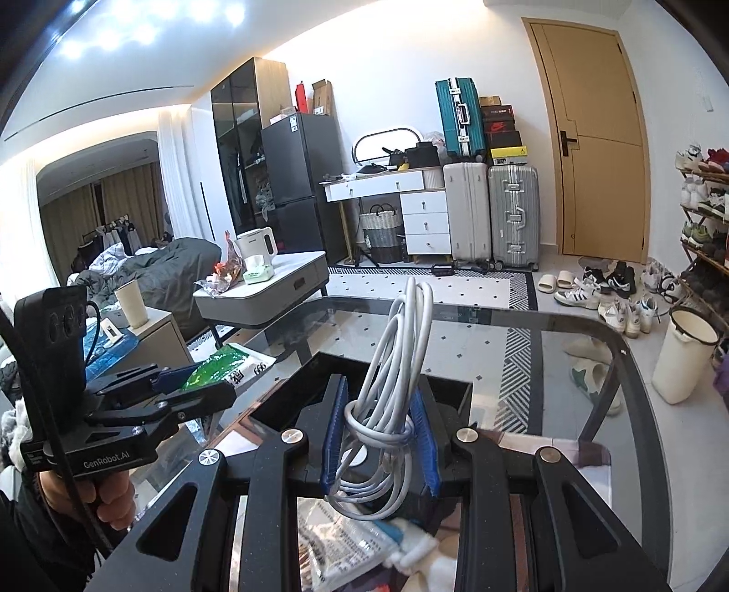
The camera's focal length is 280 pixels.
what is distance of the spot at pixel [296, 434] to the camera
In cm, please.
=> 8cm
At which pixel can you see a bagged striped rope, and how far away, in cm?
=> no bagged striped rope in this image
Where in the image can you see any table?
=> [570, 364]
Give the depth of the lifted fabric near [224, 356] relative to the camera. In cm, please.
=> can't see any lifted fabric
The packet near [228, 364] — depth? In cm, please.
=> 18cm
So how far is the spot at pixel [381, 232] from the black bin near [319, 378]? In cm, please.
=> 202cm
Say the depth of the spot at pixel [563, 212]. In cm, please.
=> 181cm
